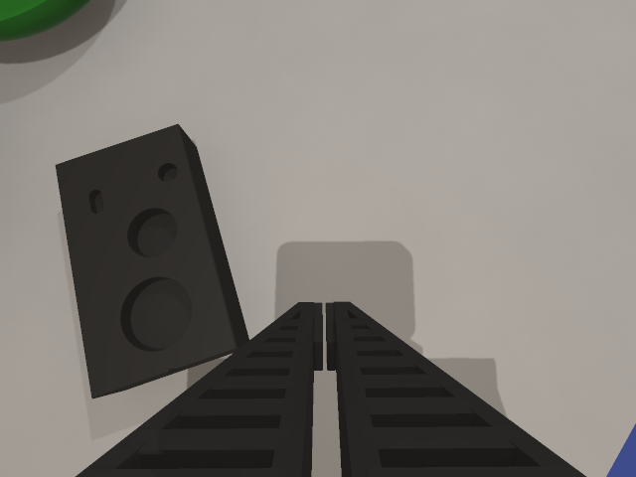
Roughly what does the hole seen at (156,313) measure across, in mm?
29 millimetres

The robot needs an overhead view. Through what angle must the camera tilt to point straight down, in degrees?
15°

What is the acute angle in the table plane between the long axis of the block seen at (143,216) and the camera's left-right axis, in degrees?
72°

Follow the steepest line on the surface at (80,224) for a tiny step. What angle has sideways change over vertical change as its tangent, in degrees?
90°

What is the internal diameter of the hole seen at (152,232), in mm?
21 millimetres

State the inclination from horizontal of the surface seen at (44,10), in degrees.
84°

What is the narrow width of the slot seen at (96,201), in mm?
6 millimetres

